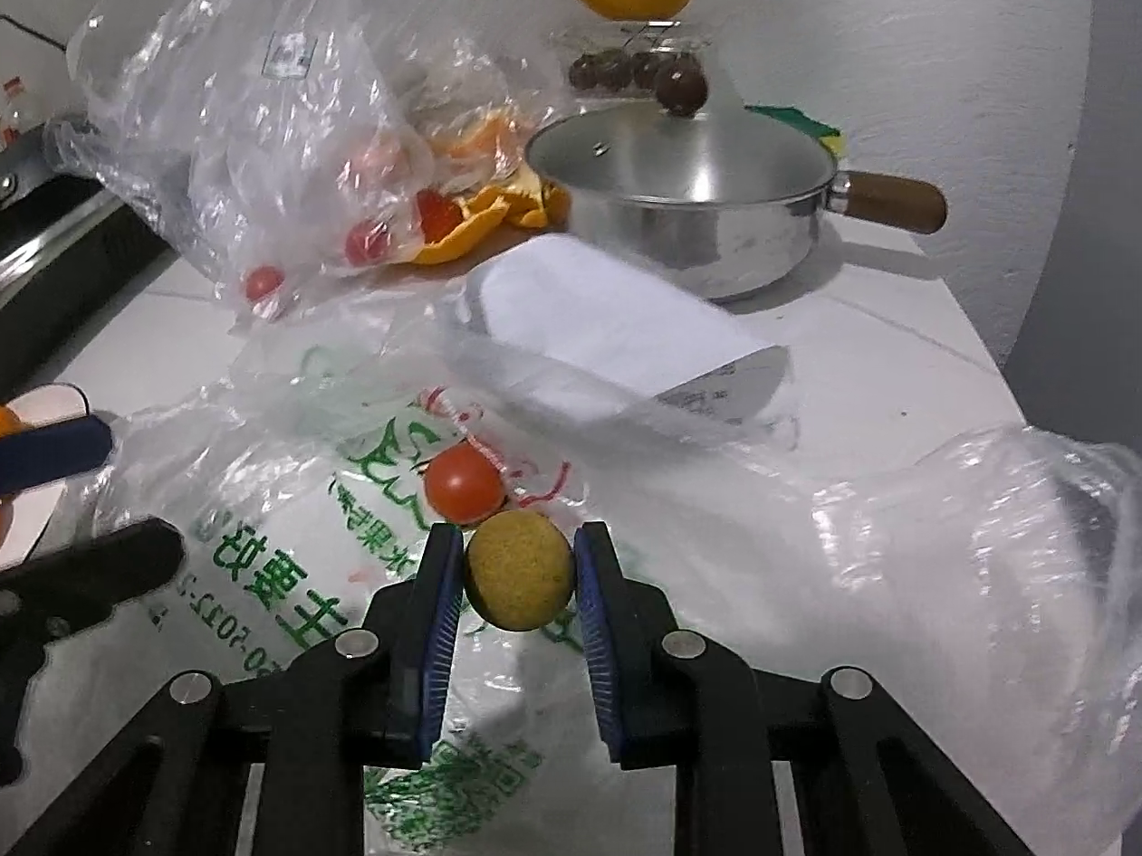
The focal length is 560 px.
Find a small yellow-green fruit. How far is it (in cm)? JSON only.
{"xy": [522, 574], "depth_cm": 10.8}
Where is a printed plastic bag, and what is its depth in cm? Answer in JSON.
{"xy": [522, 847], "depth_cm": 10.6}
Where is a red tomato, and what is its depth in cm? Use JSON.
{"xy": [461, 480], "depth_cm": 18.0}
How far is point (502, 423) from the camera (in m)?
0.17
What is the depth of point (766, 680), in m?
0.07
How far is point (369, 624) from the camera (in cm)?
8.2
